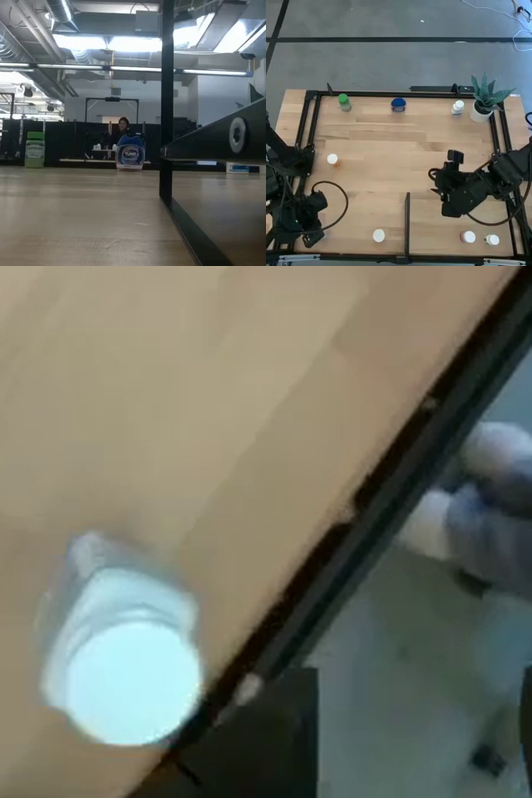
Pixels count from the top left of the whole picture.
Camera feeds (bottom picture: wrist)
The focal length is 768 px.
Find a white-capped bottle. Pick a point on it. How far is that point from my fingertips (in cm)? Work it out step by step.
Where the fingertips would meet: at (410, 702), depth ≈ 11.0 cm
White-capped bottle: at (123, 650), depth ≈ 21.8 cm
Forward = object depth - fingertip depth = 21.8 - 11.0 = 10.8 cm
Right of the fingertips ≈ -7.1 cm
Down from the fingertips ≈ 0.4 cm
Straight-line distance = sqrt(forward^2 + right^2 + down^2) = sqrt(10.8^2 + (-7.1)^2 + 0.4^2) = 12.9 cm
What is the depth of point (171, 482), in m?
0.29
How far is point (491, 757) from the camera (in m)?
1.56
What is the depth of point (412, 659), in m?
1.42
